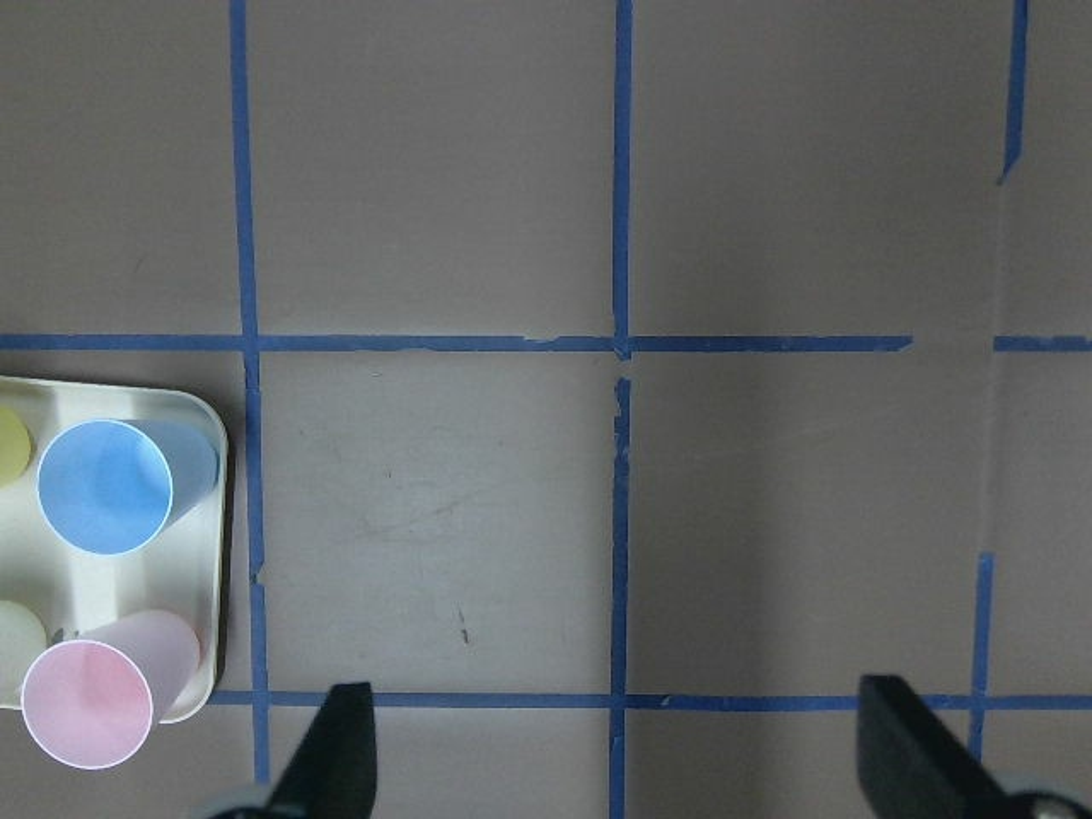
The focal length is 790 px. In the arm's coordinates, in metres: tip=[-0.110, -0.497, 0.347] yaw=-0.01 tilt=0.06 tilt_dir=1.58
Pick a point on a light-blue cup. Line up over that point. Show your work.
Light-blue cup: pixel (120, 482)
Spot straight below the gripper: (575, 471)
Error right in the picture ≈ -0.286 m
Error up in the picture ≈ 0.002 m
Picture right, in the arm's axes = (cos(yaw), sin(yaw)) = (cos(-0.01), sin(-0.01)) = (1.000, -0.010)
Picture up, in the arm's axes = (-sin(yaw), cos(yaw)) = (0.010, 1.000)
Move = error right × picture right + error up × picture up = -0.286 × (1.000, -0.010) + 0.002 × (0.010, 1.000) = (-0.286, 0.005) m
New position = tip + move = (-0.110, -0.497) + (-0.286, 0.005) = (-0.396, -0.492) m
Length of the move = √((-0.286)² + 0.005²) = 0.286 m
Lined up before the move (within 0.02 m)? 0.286 ≥ 0.02, so no
